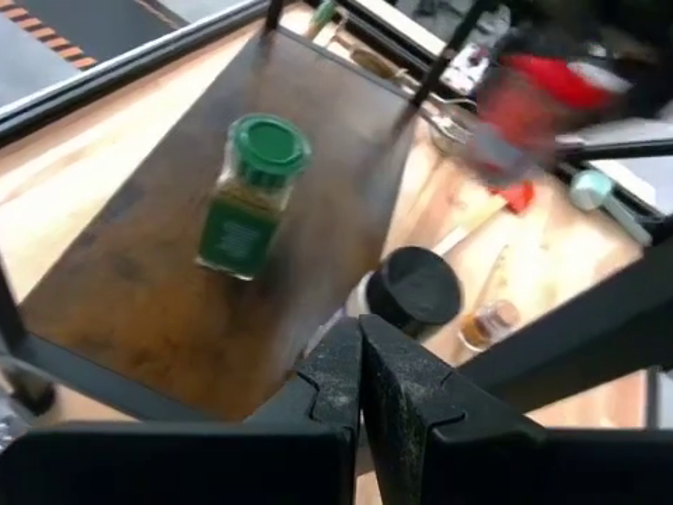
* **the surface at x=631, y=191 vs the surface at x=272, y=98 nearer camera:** the surface at x=272, y=98
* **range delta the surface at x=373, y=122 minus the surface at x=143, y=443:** 43.8 cm
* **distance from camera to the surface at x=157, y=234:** 30.1 cm
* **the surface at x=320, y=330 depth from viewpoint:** 30.7 cm
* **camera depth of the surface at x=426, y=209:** 60.2 cm
